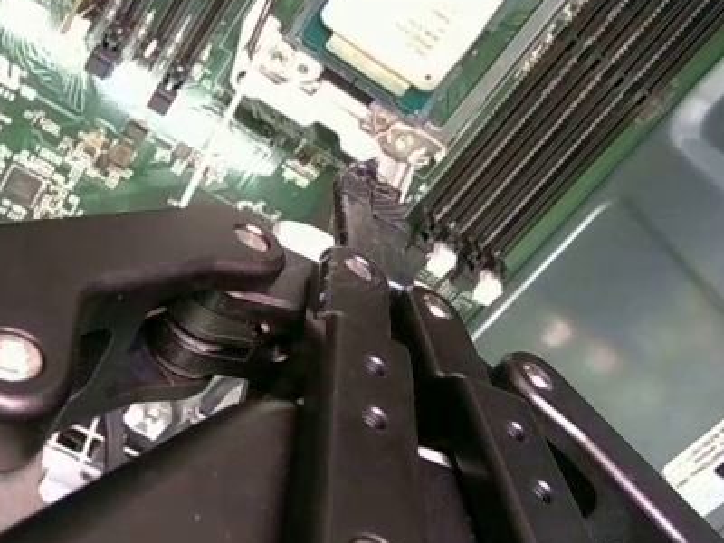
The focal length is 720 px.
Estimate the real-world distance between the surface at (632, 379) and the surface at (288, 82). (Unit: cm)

Straight line: 13 cm.

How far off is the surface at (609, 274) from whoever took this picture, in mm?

Close to 228 mm.

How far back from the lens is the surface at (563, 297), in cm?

Roughly 24 cm.

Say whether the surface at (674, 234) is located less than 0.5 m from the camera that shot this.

Yep

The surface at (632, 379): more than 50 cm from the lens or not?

Nope

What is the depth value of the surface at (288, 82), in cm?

Roughly 22 cm.

